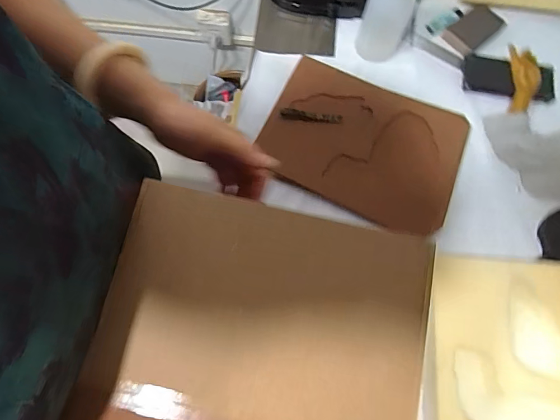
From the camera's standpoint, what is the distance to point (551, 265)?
61.6 centimetres

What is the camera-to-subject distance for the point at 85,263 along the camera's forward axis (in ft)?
0.762

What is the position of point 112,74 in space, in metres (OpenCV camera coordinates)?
(-0.154, -0.124, 0.338)

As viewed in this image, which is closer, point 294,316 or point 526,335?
point 294,316

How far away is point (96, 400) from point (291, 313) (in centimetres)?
15.9

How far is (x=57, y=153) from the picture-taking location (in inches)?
8.20

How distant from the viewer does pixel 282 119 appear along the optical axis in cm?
69.9

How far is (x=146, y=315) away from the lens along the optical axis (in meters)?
0.297

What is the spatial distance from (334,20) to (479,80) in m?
0.298

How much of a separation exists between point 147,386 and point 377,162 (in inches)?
20.94

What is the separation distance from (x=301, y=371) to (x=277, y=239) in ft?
0.334

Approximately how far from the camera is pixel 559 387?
57.6 centimetres

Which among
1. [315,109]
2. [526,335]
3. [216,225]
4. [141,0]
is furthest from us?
[141,0]

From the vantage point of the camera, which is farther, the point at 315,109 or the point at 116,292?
the point at 315,109

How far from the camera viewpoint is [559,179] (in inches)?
26.14

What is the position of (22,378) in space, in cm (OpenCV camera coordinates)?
(-13.6, 8.9, 19.4)

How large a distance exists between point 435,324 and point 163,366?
0.474 metres

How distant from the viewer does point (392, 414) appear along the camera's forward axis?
11.12 inches

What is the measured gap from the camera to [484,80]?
0.735 m

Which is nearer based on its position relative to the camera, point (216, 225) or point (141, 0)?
point (216, 225)

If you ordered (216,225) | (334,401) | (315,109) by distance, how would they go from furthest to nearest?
(315,109)
(216,225)
(334,401)

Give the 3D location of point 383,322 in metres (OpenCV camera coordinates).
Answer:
(0.078, 0.086, 0.297)

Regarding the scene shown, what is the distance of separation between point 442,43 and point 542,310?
20.12 inches
